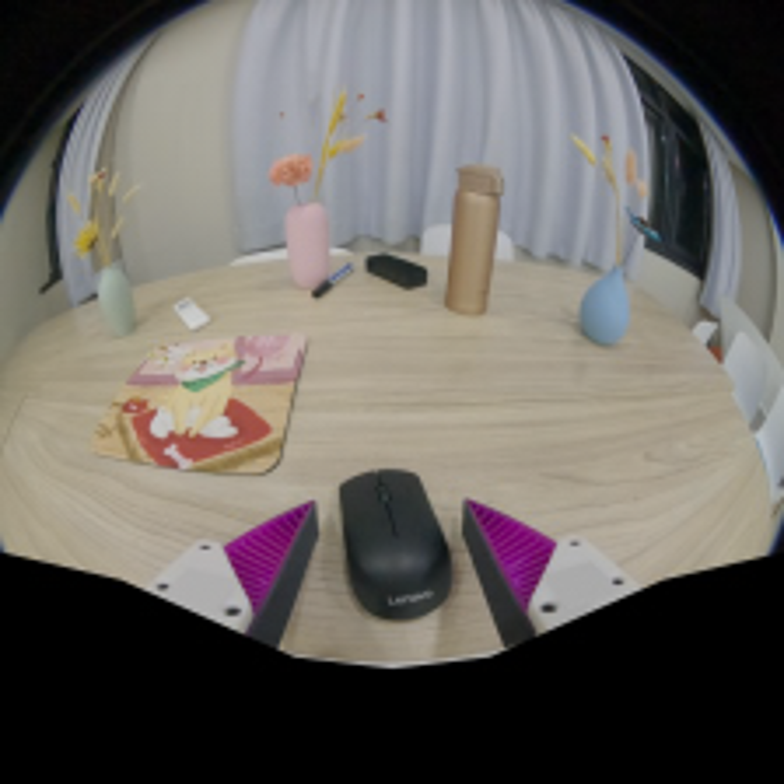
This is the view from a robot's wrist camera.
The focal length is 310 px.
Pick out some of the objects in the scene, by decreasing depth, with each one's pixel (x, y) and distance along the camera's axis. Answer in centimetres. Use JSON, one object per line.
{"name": "white chair", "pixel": [435, 239], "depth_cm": 92.0}
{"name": "black case", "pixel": [397, 271], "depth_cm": 48.8}
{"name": "small white box", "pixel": [187, 309], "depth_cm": 42.9}
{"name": "pink vase", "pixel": [306, 225], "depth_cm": 40.9}
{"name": "blue vase", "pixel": [603, 309], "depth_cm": 34.9}
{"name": "orange flower", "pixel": [288, 169], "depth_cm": 32.4}
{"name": "brown thermos bottle", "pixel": [477, 201], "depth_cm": 32.0}
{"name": "cartoon dog mouse pad", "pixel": [208, 404], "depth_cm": 27.1}
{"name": "black computer mouse", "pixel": [397, 551], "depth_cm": 14.8}

